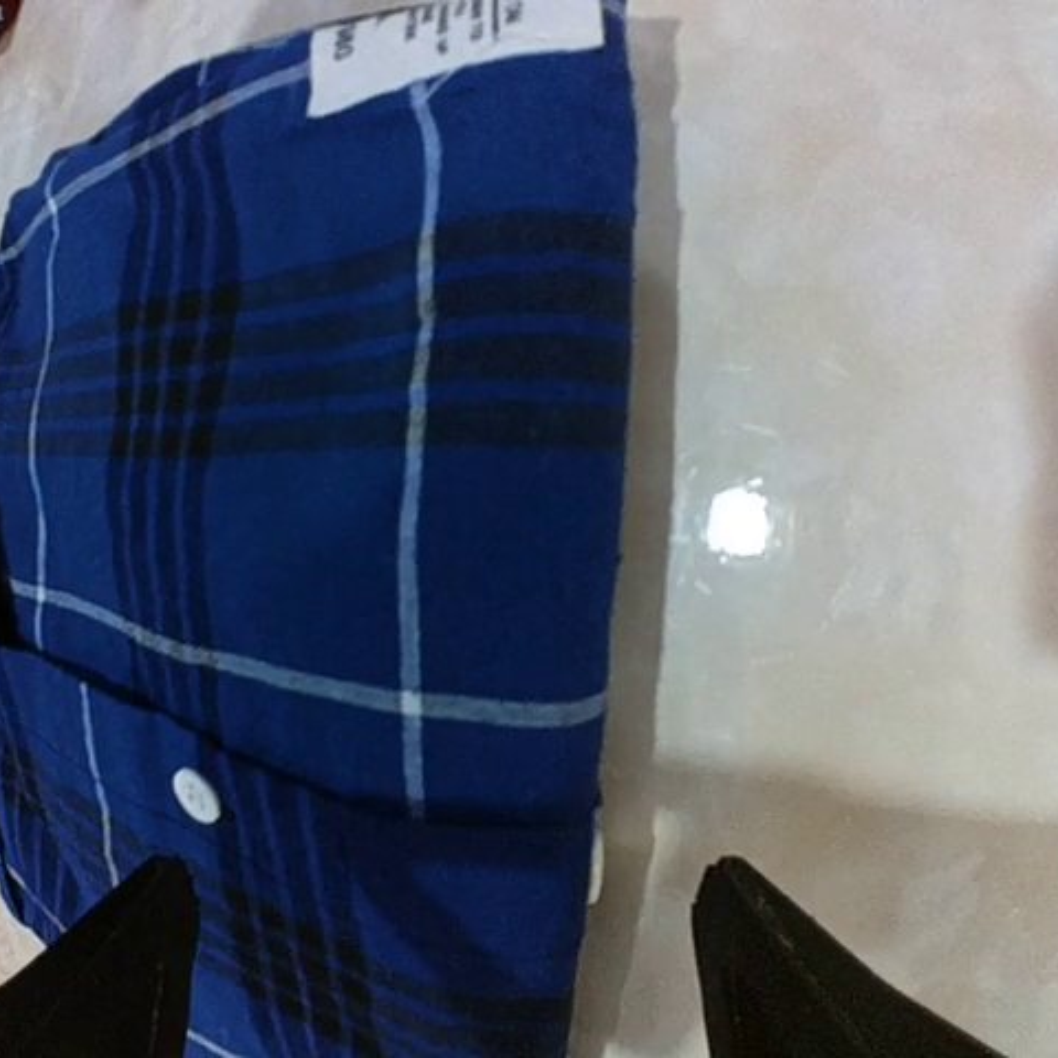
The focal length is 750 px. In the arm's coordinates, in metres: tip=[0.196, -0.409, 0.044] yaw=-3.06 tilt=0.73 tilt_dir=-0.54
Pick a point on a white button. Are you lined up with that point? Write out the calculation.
White button: pixel (195, 792)
Spot straight below the gripper: (494, 870)
Error right in the image ≈ -0.067 m
Error up in the image ≈ -0.004 m
Image right, in the arm's axes = (cos(yaw), sin(yaw)) = (cos(-3.06), sin(-3.06)) = (-0.997, -0.082)
Image up, in the arm's axes = (-sin(yaw), cos(yaw)) = (0.082, -0.997)
Move = error right · image right + error up · image up = -0.067 · (-0.997, -0.082) + (-0.004) · (0.082, -0.997) = (0.066, 0.009) m
New position = tip + move = (0.196, -0.409) + (0.066, 0.009) = (0.262, -0.400) m
Distance to move = √(0.066² + 0.009²) = 0.067 m
Lined up (within 0.02 m)? 0.067 ≥ 0.02, so no
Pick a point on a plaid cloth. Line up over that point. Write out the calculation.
Plaid cloth: pixel (254, 450)
Spot straight below the gripper: (494, 870)
Error right in the image ≈ -0.045 m
Error up in the image ≈ 0.062 m
Image right, in the arm's axes = (cos(yaw), sin(yaw)) = (cos(-3.06), sin(-3.06)) = (-0.997, -0.082)
Image up, in the arm's axes = (-sin(yaw), cos(yaw)) = (0.082, -0.997)
Move = error right · image right + error up · image up = -0.045 · (-0.997, -0.082) + 0.062 · (0.082, -0.997) = (0.050, -0.058) m
New position = tip + move = (0.196, -0.409) + (0.050, -0.058) = (0.246, -0.467) m
Distance to move = √(0.050² + (-0.058)²) = 0.077 m
Lined up already (within 0.02 m)? 0.077 ≥ 0.02, so no
